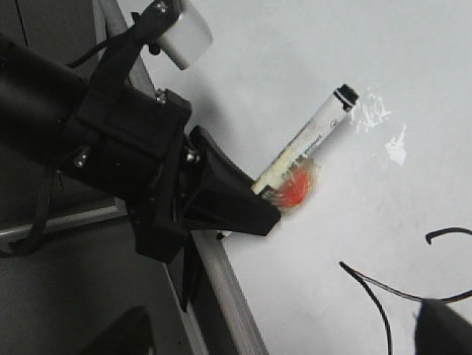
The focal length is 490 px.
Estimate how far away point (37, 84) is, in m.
0.245
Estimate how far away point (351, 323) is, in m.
0.303
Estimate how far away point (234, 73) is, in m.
0.406
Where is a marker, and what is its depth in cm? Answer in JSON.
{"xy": [342, 98], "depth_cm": 31.4}
